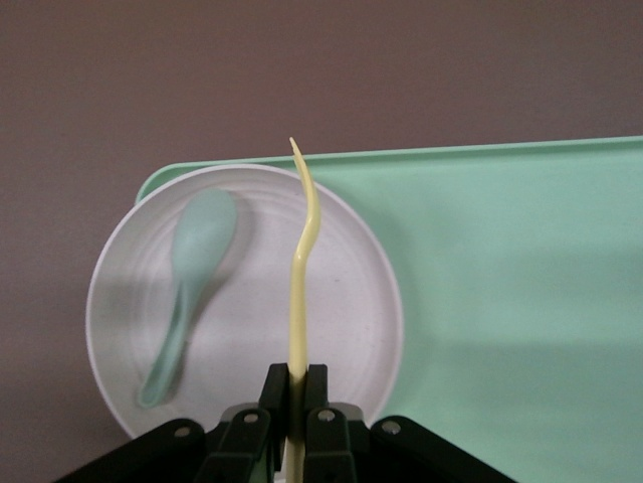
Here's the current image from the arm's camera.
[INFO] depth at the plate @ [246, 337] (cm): 26.1
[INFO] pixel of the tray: [522, 303]
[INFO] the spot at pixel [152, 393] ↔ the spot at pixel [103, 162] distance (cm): 17.1
